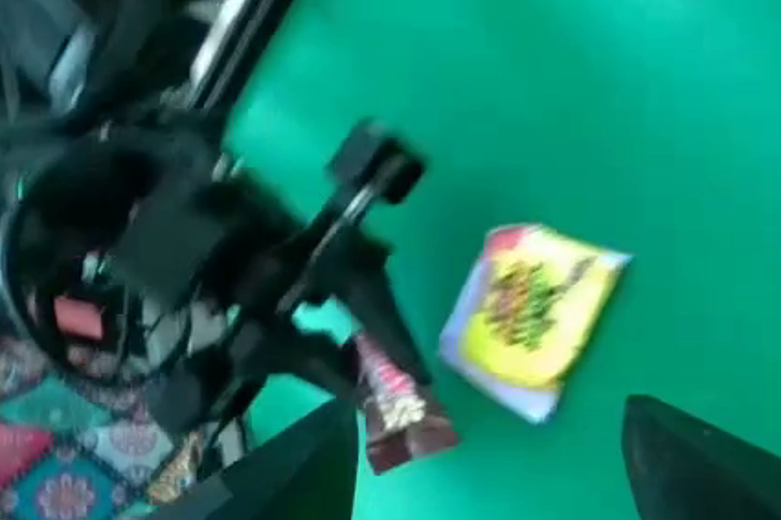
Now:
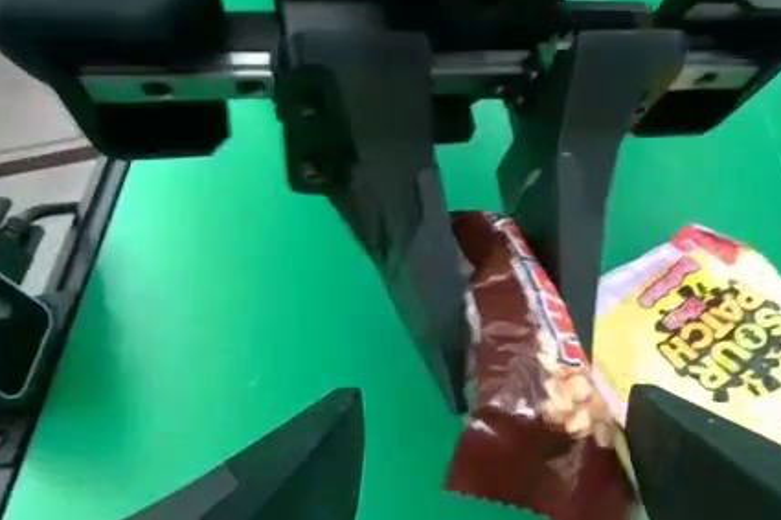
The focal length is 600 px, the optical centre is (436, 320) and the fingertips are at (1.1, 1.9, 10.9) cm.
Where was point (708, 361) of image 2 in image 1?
[519, 327]
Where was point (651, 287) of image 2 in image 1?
[479, 295]
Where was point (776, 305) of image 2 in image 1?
[544, 263]
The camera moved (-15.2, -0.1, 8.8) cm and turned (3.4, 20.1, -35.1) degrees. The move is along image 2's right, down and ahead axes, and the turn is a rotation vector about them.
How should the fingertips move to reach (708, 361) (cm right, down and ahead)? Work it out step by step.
Same point in image 1: (519, 327)
Lens distortion: small
Without the rotation = (519, 327) rotated by (-3.4, -20.1, 35.1) degrees = (289, 345)
Parallax in x = 289 − 708 = -419 px
Pixels from centre = 289 − 436 = -147 px
Depth = (focal length × move right − pixels from centre × move ahead) / parallax = (600 × (-15.2) − (-147) × 8.8) / (-419) = (-9120 − (-1293.6)) / (-419) = -7826.4 / (-419) = 18.7 cm
Right of the camera = (x − centre x) × depth / focal length = (708 − 436) × 18.7 / 600 = 8.5 cm
Down from the camera = (y − centre y) × depth / focal length = (361 − 320) × 18.7 / 600 = 1.3 cm
From the fingertips = (right, down, depth) − fingertips = (8.5, 1.3, 18.7) − (1.1, 1.9, 10.9) = (7.4, -0.6, 7.8) cm
Between the fingers? no
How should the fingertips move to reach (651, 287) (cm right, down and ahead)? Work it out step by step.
Same point in image 1: (479, 295)
Lens distortion: small
Without the rotation = (479, 295) rotated by (-3.4, -20.1, 35.1) degrees = (274, 294)
Parallax in x = 274 − 651 = -377 px
Pixels from centre = 274 − 436 = -162 px
Depth = (focal length × move right − pixels from centre × move ahead) / parallax = (600 × (-15.2) − (-162) × 8.8) / (-377) = (-9120 − (-1425.6)) / (-377) = -7694.4 / (-377) = 20.4 cm
Right of the camera = (x − centre x) × depth / focal length = (651 − 436) × 20.4 / 600 = 7.3 cm
Down from the camera = (y − centre y) × depth / focal length = (287 − 320) × 20.4 / 600 = -1.1 cm
From the fingertips = (right, down, depth) − fingertips = (7.3, -1.1, 20.4) − (1.1, 1.9, 10.9) = (6.2, -3.0, 9.5) cm
Between the fingers? no
